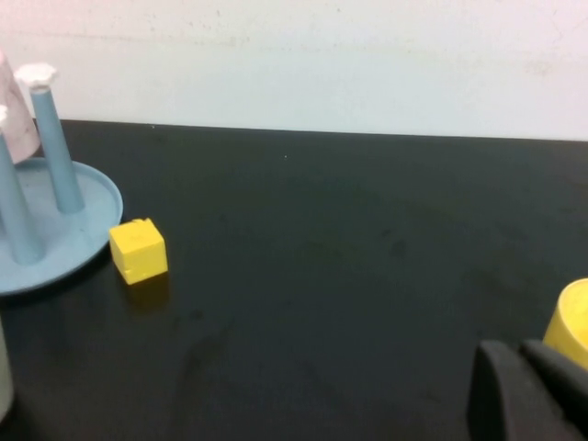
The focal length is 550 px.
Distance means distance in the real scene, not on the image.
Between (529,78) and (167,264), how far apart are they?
0.38 m

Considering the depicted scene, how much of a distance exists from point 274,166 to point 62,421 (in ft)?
0.90

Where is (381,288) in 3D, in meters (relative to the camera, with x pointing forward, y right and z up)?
(0.393, 0.067, -0.044)

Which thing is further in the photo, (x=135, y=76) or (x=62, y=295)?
(x=135, y=76)

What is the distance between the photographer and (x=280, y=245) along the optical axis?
41.9cm

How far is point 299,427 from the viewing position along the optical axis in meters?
0.31

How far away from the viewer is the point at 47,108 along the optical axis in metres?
0.37

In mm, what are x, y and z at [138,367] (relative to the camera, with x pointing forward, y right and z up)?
(328, -87, -83)

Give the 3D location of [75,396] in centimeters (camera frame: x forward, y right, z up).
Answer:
(31.2, -11.7, -9.5)

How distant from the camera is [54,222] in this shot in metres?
0.41

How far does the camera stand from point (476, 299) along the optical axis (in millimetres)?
394

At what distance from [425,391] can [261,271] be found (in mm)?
136

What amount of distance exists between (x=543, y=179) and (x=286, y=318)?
0.30 meters

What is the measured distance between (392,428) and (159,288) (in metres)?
0.17

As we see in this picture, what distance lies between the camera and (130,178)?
46.6cm

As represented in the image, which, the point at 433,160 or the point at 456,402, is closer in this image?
the point at 456,402

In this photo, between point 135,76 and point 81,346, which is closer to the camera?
point 81,346

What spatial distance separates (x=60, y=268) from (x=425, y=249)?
265 mm

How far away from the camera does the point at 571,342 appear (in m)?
0.30

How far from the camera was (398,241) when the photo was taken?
43.3cm

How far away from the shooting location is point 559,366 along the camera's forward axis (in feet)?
0.33
